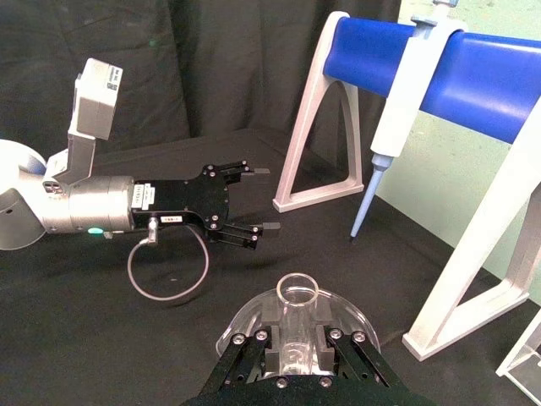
the surface at <206, 146> z distance from camera = 73.9 cm.
distance camera to the surface at <500, 111> = 25.1 cm.
sensor-to-surface at <239, 187> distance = 58.8 cm.
the surface at <512, 184> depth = 23.8 cm.
